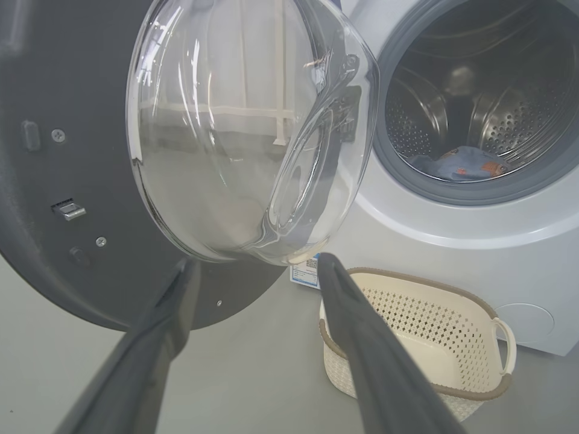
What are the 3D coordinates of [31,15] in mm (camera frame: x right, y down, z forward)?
(-119, -94, 119)

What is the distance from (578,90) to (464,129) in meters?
0.324

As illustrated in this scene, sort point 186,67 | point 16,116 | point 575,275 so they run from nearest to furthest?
1. point 16,116
2. point 186,67
3. point 575,275

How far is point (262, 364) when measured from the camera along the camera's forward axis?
575 millimetres

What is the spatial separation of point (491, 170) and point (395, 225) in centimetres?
20.1

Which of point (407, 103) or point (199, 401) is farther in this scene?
point (407, 103)

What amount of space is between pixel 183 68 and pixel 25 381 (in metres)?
0.706

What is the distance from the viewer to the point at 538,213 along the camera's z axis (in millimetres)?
475

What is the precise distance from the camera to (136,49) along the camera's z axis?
0.524 feet

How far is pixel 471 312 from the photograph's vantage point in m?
0.551

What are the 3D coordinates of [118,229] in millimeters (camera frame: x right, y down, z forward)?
(-108, 8, 178)

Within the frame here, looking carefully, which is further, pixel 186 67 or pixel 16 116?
pixel 186 67

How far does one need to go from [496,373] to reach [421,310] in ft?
0.516

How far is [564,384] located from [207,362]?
657 millimetres

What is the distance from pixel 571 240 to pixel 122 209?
607 mm

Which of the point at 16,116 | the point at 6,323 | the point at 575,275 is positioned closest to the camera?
the point at 16,116

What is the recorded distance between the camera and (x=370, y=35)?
0.428 metres

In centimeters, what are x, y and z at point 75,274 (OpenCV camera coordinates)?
(-12.4, 3.4, 16.0)

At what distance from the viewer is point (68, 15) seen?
0.130m

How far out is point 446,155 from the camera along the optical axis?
61.2 centimetres

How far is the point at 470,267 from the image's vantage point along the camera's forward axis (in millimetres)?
543

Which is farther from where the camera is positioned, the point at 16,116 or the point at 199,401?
the point at 199,401

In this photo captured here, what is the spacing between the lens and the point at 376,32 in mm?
423
